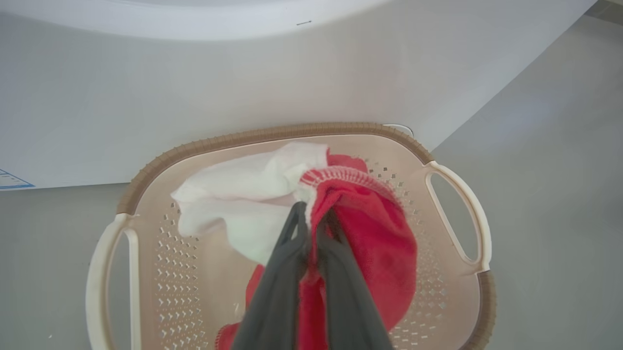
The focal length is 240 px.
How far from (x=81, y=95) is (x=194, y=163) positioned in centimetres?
9.3

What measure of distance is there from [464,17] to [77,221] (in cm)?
45.5

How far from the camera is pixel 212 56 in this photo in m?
0.148

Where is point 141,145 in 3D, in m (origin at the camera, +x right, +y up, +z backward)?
(-0.157, 0.022, -0.219)

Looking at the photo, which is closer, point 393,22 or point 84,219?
point 393,22

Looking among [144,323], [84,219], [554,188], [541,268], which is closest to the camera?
[144,323]

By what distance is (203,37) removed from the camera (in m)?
0.137

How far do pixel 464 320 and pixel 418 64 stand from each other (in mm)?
207

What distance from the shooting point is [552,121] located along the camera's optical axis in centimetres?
58.1

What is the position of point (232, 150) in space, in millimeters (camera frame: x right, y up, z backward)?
(-74, 18, -228)

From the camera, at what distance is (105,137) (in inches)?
7.86

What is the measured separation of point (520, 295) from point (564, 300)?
0.304 feet

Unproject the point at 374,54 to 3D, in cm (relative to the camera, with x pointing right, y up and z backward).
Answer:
(4.4, 8.0, -16.5)

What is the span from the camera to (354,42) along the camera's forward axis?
154mm

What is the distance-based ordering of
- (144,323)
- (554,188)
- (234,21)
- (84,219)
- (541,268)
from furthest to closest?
(554,188) → (541,268) → (84,219) → (144,323) → (234,21)

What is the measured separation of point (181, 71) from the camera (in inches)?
6.07

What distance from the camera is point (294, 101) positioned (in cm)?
19.7

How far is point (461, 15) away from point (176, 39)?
175mm

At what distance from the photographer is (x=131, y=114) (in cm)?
18.1

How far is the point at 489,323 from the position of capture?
0.171 metres

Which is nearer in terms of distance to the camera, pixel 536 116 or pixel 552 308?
pixel 552 308

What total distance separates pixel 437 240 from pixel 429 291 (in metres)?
0.049
